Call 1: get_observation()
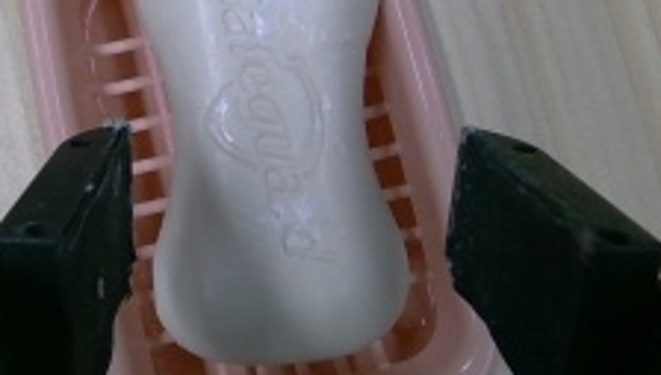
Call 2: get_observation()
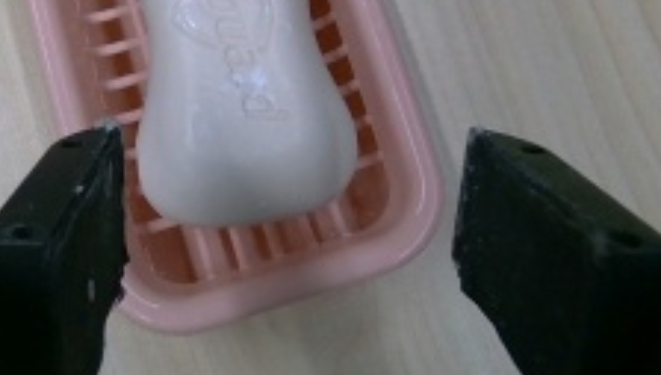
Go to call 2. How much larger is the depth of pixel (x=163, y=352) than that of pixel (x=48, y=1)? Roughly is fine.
From the camera, pixel (x=163, y=352) is more distant than pixel (x=48, y=1) by 3 cm.
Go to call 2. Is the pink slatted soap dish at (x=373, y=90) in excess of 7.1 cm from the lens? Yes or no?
Yes
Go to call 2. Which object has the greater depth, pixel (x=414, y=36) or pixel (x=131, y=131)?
Between pixel (x=414, y=36) and pixel (x=131, y=131), the one lying at greater depth is pixel (x=414, y=36).
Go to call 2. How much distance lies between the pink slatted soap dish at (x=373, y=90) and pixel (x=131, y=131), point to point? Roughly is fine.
Measured point to point, the pink slatted soap dish at (x=373, y=90) and pixel (x=131, y=131) are 6 cm apart.
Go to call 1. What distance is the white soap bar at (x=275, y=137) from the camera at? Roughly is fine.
Measured from the camera, the white soap bar at (x=275, y=137) is 11 cm away.
